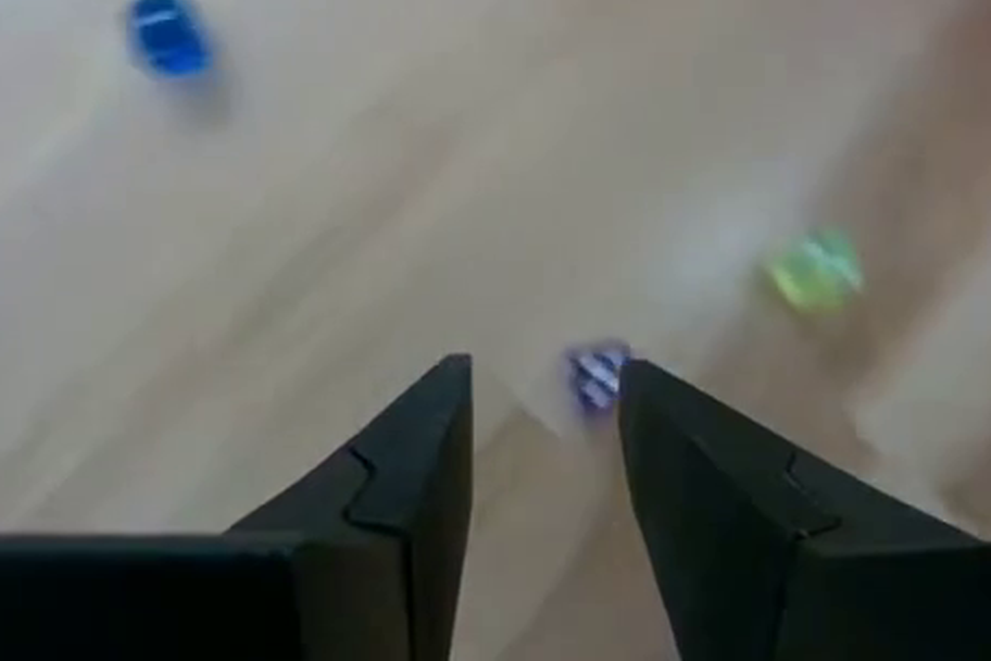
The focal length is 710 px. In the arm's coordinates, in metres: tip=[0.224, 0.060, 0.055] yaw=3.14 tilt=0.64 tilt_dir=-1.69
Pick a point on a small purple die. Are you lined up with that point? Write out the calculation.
Small purple die: at (598, 377)
Spot straight below the gripper: (504, 427)
Gap right in the picture ~ 0.022 m
Gap up in the picture ~ 0.012 m
Picture right, in the arm's axes = (cos(yaw), sin(yaw)) = (cos(3.14), sin(3.14)) = (-1.000, 0.002)
Picture up, in the arm's axes = (-sin(yaw), cos(yaw)) = (-0.002, -1.000)
Move = gap right * picture right + gap up * picture up = 0.022 * (-1.000, 0.002) + 0.012 * (-0.002, -1.000) = (-0.022, -0.012) m
Target = tip + move = (0.224, 0.060) + (-0.022, -0.012) = (0.202, 0.048) m
Distance to move = sqrt((-0.022)**2 + (-0.012)**2) = 0.025 m
Lined up (within 0.02 m)? 0.025 >= 0.02, so no
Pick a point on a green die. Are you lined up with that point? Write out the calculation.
Green die: at (816, 270)
Spot straight below the gripper: (504, 427)
Gap right in the picture ~ 0.076 m
Gap up in the picture ~ 0.037 m
Picture right, in the arm's axes = (cos(yaw), sin(yaw)) = (cos(3.14), sin(3.14)) = (-1.000, 0.002)
Picture up, in the arm's axes = (-sin(yaw), cos(yaw)) = (-0.002, -1.000)
Move = gap right * picture right + gap up * picture up = 0.076 * (-1.000, 0.002) + 0.037 * (-0.002, -1.000) = (-0.076, -0.037) m
Target = tip + move = (0.224, 0.060) + (-0.076, -0.037) = (0.148, 0.023) m
Distance to move = sqrt((-0.076)**2 + (-0.037)**2) = 0.085 m
Lined up (within 0.02 m)? 0.085 >= 0.02, so no
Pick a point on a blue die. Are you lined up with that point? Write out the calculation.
Blue die: at (166, 35)
Spot straight below the gripper: (504, 427)
Gap right in the picture ~ -0.083 m
Gap up in the picture ~ 0.092 m
Picture right, in the arm's axes = (cos(yaw), sin(yaw)) = (cos(3.14), sin(3.14)) = (-1.000, 0.002)
Picture up, in the arm's axes = (-sin(yaw), cos(yaw)) = (-0.002, -1.000)
Move = gap right * picture right + gap up * picture up = -0.083 * (-1.000, 0.002) + 0.092 * (-0.002, -1.000) = (0.083, -0.092) m
Target = tip + move = (0.224, 0.060) + (0.083, -0.092) = (0.307, -0.032) m
Distance to move = sqrt(0.083**2 + (-0.092)**2) = 0.124 m
Lined up (within 0.02 m)? 0.124 >= 0.02, so no
